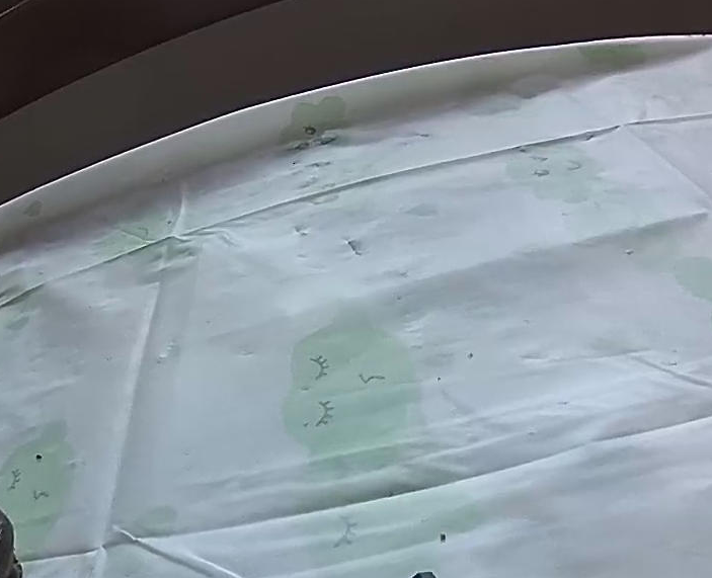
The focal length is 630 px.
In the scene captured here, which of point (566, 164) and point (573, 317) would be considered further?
point (566, 164)

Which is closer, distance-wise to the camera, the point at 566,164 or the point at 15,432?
the point at 15,432

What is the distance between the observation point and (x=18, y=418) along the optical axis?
0.232m

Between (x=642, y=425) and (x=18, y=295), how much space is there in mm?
326

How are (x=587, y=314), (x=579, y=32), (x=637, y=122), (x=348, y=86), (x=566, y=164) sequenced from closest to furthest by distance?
(x=587, y=314), (x=566, y=164), (x=637, y=122), (x=348, y=86), (x=579, y=32)

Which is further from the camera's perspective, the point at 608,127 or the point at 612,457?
the point at 608,127

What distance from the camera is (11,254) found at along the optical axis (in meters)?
0.379

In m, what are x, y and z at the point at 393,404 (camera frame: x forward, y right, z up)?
(0.192, 0.012, -0.035)

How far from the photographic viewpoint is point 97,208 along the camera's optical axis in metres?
0.388

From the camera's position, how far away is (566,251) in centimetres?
23.6

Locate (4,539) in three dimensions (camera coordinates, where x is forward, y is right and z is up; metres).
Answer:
(0.153, -0.104, -0.073)

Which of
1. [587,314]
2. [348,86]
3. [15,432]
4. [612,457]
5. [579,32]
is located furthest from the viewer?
[579,32]

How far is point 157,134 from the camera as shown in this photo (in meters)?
0.668

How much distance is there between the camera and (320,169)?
34.4 centimetres

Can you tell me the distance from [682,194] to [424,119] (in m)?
0.165

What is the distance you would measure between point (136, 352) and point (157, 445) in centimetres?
6.0

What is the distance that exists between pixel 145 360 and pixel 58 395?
42 millimetres

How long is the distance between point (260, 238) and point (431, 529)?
18.1 cm

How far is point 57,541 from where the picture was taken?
172 mm

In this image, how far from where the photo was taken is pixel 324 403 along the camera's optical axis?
0.199 metres

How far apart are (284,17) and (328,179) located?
0.382 m

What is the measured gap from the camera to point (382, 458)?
175 millimetres

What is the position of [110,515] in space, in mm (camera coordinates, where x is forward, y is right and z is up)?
(177, -77, -71)
